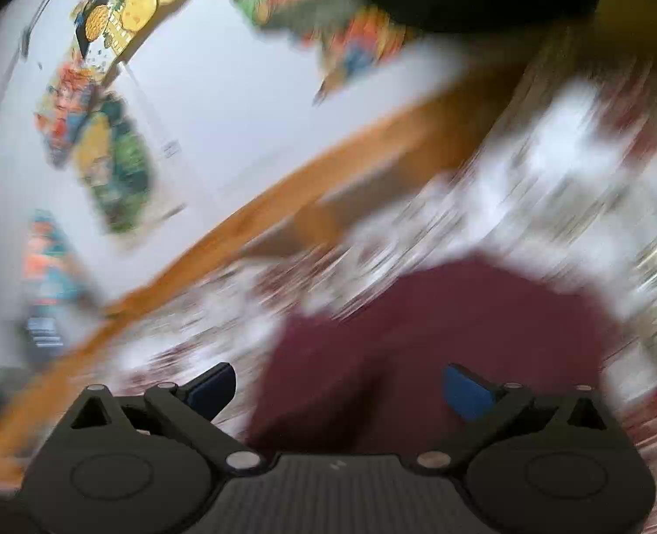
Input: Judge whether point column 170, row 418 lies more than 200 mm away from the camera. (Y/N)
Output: N.
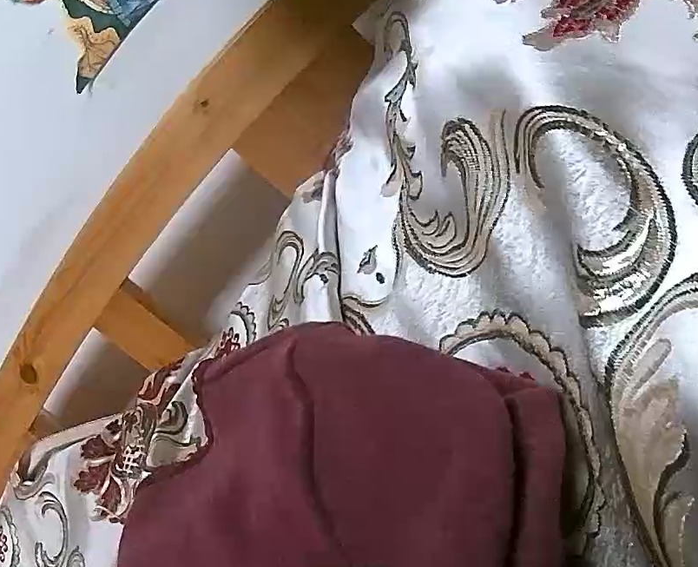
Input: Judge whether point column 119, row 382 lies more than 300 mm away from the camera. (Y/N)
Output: Y.
